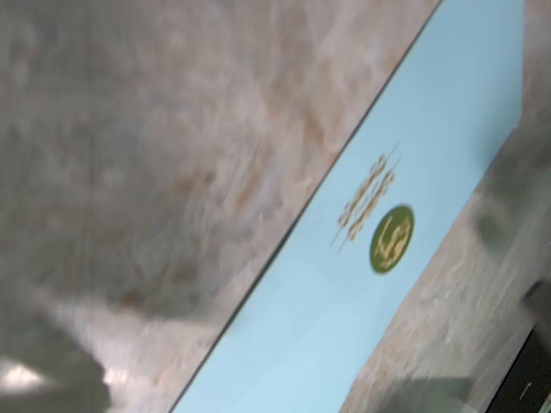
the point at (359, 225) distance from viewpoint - 153 mm.
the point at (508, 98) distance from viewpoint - 216 mm.
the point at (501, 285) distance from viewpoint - 340 mm.
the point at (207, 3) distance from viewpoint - 81 mm.
